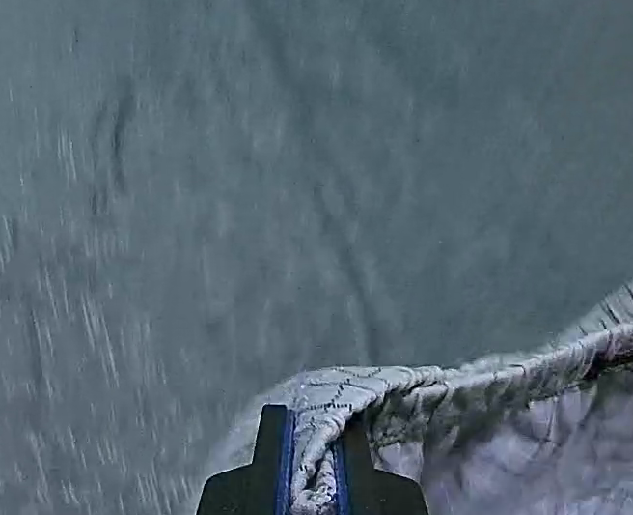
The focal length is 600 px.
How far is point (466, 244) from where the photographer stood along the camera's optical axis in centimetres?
39.4

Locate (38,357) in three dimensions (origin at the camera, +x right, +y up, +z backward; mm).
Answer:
(-149, -53, -291)

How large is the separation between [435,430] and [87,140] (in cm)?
33.5

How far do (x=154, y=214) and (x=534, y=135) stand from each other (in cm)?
32.8

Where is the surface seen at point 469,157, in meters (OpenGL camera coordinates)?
(0.120, 0.079, -0.455)

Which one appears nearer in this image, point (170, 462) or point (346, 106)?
point (170, 462)

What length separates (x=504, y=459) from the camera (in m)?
0.175

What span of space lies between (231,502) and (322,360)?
9.24 inches

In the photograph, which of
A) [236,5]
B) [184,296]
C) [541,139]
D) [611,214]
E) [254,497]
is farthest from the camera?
[236,5]

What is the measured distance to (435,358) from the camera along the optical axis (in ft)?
1.108

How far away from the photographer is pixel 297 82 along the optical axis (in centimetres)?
48.1

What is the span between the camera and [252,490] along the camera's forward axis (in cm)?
9.5

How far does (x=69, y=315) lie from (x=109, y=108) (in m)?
0.182

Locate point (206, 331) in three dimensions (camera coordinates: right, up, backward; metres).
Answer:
(-0.061, -0.041, -0.322)

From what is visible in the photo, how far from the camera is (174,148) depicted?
0.406 metres

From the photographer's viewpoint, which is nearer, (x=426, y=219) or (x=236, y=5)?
(x=426, y=219)

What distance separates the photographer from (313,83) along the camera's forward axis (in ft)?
1.585

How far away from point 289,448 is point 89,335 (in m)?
0.228

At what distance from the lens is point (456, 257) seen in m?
0.386

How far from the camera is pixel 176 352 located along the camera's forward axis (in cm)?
31.2

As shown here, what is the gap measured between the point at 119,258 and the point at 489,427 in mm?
245

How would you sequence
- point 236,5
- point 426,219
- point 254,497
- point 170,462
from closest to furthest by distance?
point 254,497 → point 170,462 → point 426,219 → point 236,5
